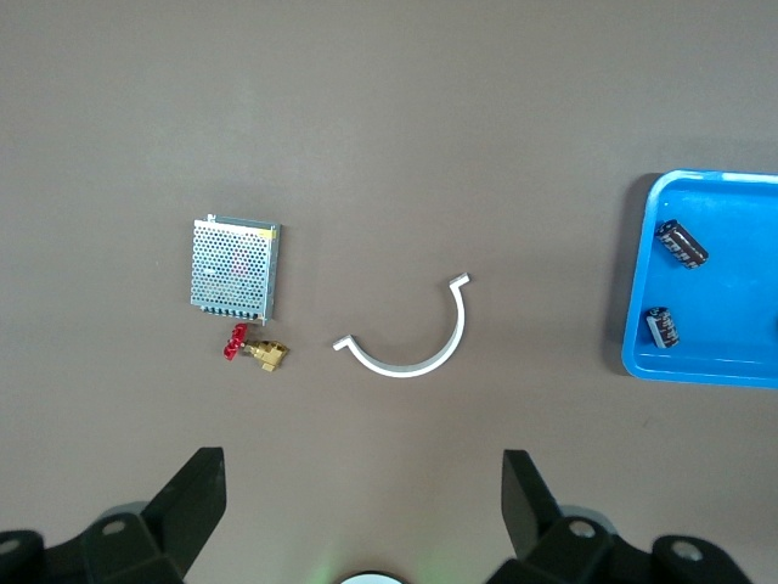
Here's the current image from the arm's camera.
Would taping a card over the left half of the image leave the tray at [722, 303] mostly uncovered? yes
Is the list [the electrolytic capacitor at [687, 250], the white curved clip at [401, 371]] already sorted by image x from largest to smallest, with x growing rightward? yes
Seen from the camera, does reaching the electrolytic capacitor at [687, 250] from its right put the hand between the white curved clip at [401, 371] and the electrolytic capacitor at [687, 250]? no
